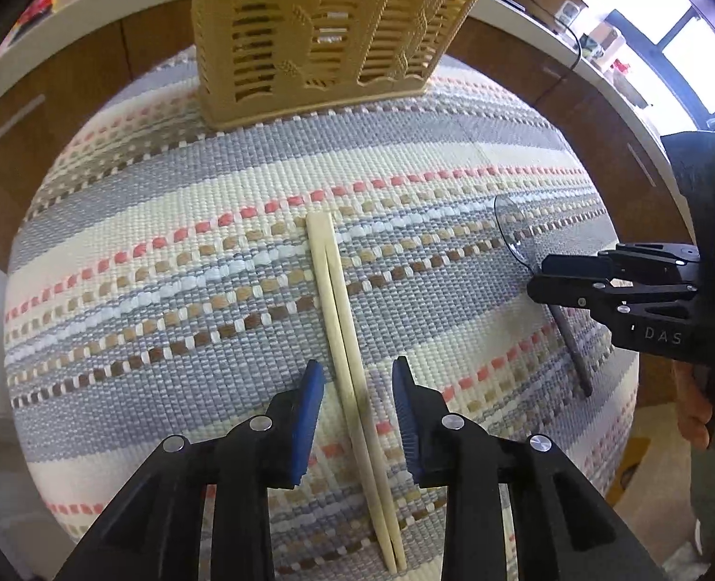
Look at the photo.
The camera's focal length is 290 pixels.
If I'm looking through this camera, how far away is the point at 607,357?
Looks like 187 mm.
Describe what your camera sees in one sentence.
A pair of pale chopsticks lies on a striped woven mat in front of my open gripper, with a tan plastic basket behind and another black gripper holding a spoon on the right.
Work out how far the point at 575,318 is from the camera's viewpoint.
The depth is 185 mm.
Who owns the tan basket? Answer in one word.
Unknown
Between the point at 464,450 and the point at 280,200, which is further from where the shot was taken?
The point at 280,200 sits farther back.
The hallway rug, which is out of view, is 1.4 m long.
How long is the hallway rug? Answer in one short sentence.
The hallway rug is 1.4 m long.
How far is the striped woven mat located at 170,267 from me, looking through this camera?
Around 125 mm.
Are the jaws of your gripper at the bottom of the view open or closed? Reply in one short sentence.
They are open.
